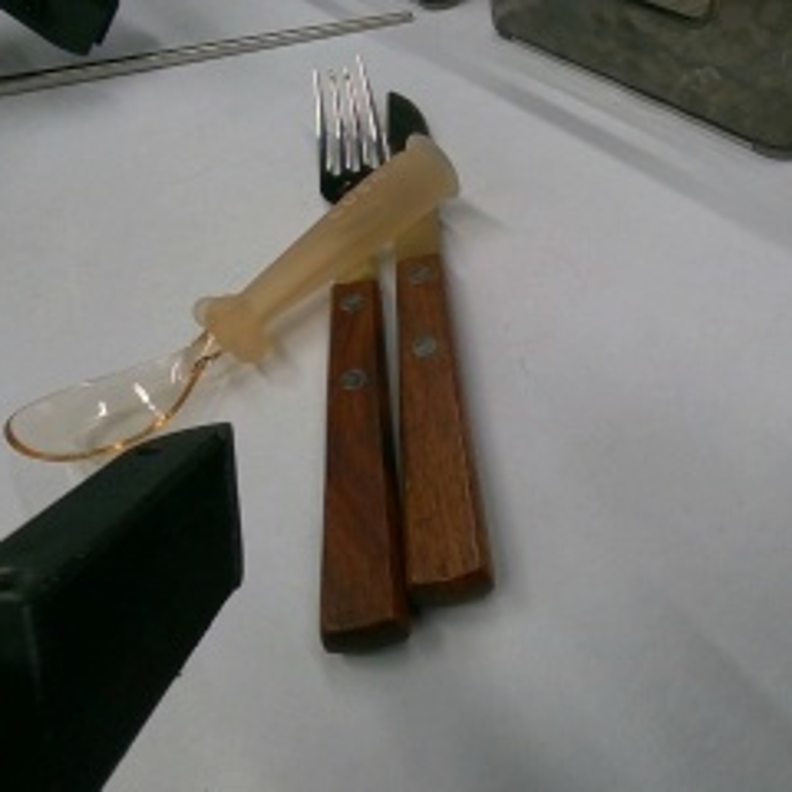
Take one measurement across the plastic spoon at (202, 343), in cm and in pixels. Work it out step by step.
Actual size ≈ 12.5 cm
Opposite edges: (35, 457), (453, 174)
Apparent size = √((453 - 35)² + (457 - 174)²) = 505 px
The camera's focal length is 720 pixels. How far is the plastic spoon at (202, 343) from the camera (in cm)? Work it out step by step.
Distance from the camera = focal length · actual size / apparent size = 720 · 12.5 / 505 = 17.8 cm
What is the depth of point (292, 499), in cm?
15.7
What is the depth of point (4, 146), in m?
0.28
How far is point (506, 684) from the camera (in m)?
0.13
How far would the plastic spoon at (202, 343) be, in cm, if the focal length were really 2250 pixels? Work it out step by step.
Distance from the camera = focal length · actual size / apparent size = 2250 · 12.5 / 505 = 55.7 cm
